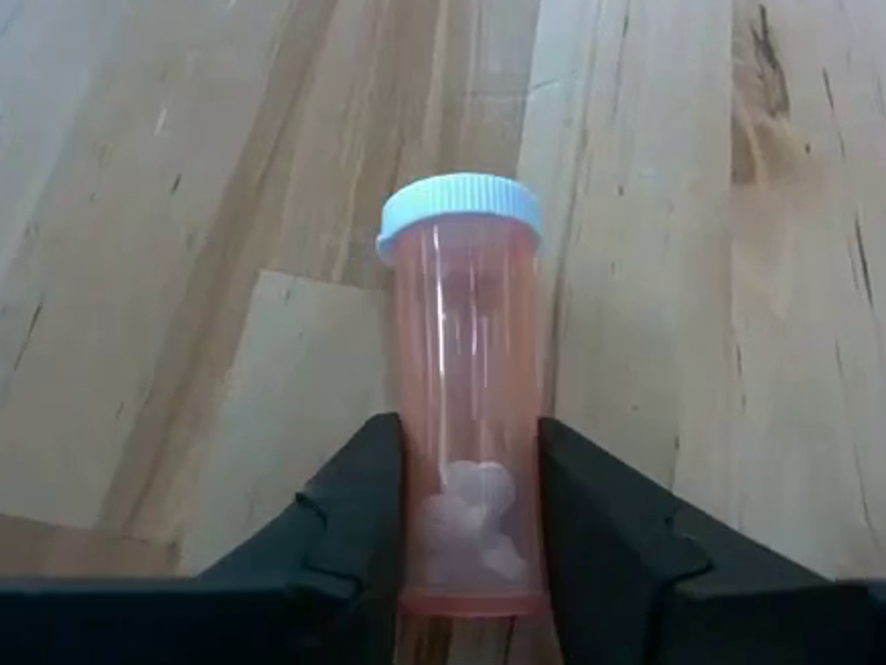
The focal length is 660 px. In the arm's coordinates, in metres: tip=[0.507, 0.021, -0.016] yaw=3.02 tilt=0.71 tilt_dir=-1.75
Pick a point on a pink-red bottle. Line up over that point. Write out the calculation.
Pink-red bottle: pixel (463, 331)
Going straight down, the gripper lands at: (478, 450)
Offset right in the picture ≈ -0.005 m
Offset up in the picture ≈ 0.013 m
Picture right, in the arm's axes = (cos(yaw), sin(yaw)) = (cos(3.02), sin(3.02)) = (-0.993, 0.121)
Picture up, in the arm's axes = (-sin(yaw), cos(yaw)) = (-0.121, -0.993)
Move = offset right · picture right + offset up · picture up = -0.005 · (-0.993, 0.121) + 0.013 · (-0.121, -0.993) = (0.003, -0.014) m
Target = tip + move = (0.507, 0.021) + (0.003, -0.014) = (0.510, 0.007) m
Length of the move = √(0.003² + (-0.014)²) = 0.014 m
Lined up before the move (within 0.02 m)? 0.014 < 0.02, so yes
